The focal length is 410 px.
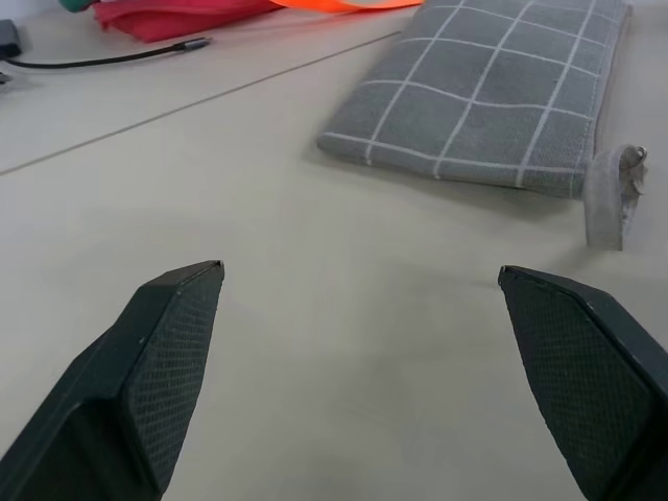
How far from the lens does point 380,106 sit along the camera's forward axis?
0.698 ft

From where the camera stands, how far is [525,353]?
8.9 centimetres

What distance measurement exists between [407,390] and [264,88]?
0.744ft

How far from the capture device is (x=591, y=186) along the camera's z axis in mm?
144

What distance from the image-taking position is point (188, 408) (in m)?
0.076

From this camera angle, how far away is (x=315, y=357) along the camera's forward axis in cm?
11.9

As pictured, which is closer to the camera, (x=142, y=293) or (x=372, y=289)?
(x=142, y=293)

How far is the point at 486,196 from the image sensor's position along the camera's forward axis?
16.1cm

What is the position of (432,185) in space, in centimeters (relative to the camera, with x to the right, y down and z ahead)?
(4.2, -2.8, 17.1)

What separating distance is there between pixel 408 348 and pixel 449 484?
38 millimetres

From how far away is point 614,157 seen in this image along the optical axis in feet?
0.463

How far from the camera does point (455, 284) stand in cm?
13.3

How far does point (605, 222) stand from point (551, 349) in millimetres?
83

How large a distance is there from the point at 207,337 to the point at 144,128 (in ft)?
0.684

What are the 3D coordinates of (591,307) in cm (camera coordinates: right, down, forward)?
(4.4, 0.9, 6.9)

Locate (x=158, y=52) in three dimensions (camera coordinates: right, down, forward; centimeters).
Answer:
(-14.9, -17.2, 35.1)

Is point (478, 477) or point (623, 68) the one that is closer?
point (478, 477)

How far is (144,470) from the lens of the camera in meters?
0.063

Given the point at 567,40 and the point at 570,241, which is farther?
the point at 567,40

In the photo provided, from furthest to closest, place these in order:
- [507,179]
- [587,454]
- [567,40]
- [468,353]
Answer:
[567,40], [507,179], [468,353], [587,454]

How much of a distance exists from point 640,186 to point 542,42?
12.8cm

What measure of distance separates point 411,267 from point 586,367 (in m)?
0.075

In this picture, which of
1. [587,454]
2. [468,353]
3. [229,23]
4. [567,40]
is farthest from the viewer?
[229,23]
